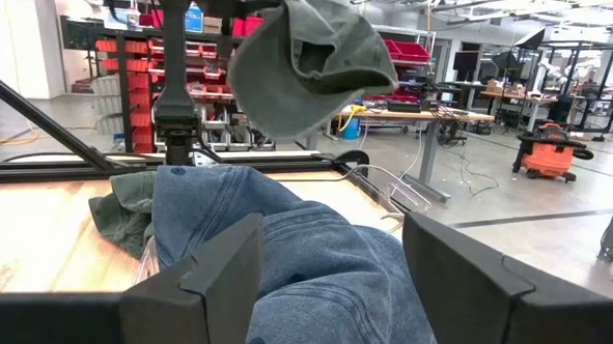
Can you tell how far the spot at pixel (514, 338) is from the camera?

5.8 cm, roughly.

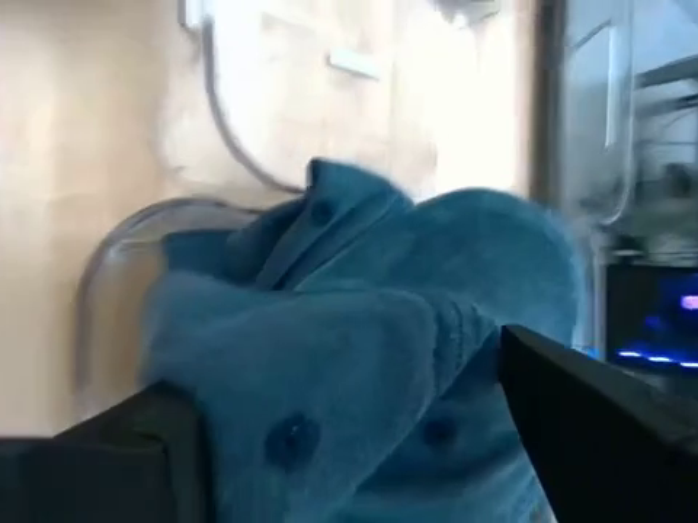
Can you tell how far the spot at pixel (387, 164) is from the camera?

31.3 cm, roughly.

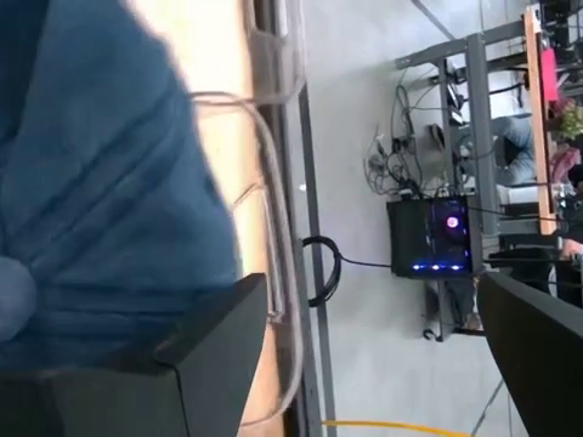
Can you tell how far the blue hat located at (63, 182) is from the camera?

9.9 cm, roughly.

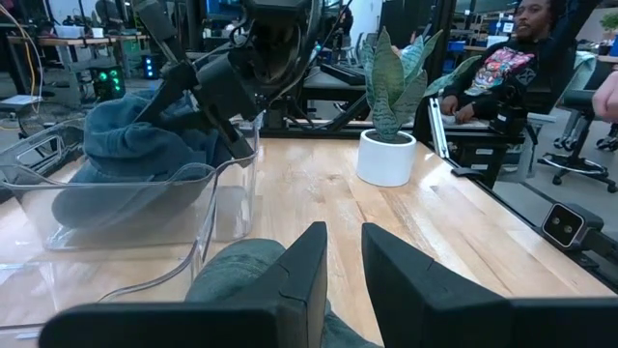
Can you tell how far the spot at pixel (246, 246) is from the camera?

19.7 cm, roughly.

